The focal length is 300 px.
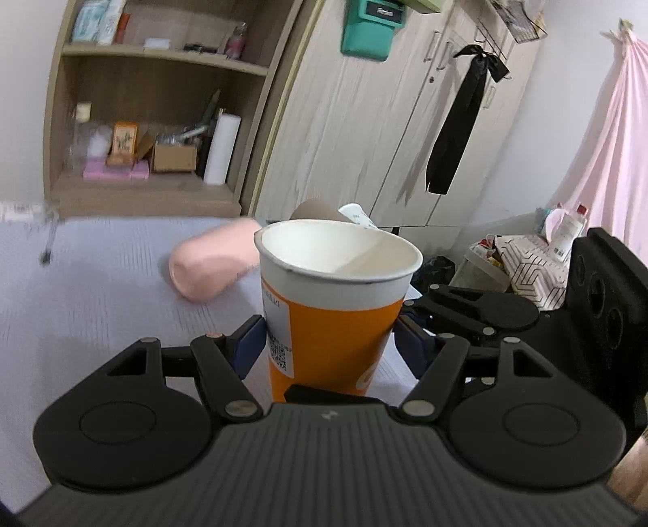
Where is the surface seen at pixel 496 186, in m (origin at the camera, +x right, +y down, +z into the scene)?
(0.819, -0.300, 1.282)

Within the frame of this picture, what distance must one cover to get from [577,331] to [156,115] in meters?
0.97

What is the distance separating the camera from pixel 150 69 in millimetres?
617

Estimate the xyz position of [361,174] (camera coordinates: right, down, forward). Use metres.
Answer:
(0.094, -0.206, 0.821)

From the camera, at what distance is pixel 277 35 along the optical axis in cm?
54.8

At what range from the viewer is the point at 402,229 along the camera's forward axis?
110.1cm

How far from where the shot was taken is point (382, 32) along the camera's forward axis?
1.784ft

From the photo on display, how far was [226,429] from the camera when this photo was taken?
52mm

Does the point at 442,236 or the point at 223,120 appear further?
the point at 442,236

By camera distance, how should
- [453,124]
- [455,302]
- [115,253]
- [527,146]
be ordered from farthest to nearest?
[527,146], [453,124], [115,253], [455,302]

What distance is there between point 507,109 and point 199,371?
4.762 ft

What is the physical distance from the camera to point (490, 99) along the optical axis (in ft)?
3.16

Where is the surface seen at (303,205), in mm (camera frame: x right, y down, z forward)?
(-33, -58, 408)

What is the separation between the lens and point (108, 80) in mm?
561

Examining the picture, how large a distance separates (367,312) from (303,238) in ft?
0.20

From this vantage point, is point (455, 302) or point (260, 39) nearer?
point (455, 302)

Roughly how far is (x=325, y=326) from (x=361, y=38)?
650 millimetres

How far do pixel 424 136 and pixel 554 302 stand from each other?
613 mm

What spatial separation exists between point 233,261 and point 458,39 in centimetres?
90.4

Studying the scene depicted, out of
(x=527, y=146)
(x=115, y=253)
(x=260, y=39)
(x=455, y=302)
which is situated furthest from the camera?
(x=527, y=146)

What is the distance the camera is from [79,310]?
199 millimetres

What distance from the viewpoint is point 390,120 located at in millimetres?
759

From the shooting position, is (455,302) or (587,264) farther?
(455,302)
